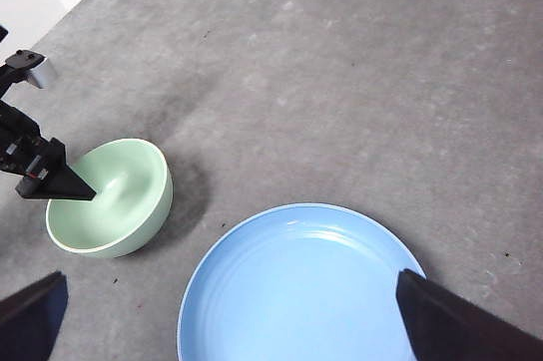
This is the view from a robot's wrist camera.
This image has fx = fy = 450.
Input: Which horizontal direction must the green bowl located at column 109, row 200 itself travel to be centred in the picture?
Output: right
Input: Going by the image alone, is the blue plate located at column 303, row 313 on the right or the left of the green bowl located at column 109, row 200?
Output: right
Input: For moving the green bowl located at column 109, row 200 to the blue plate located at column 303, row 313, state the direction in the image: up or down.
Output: down
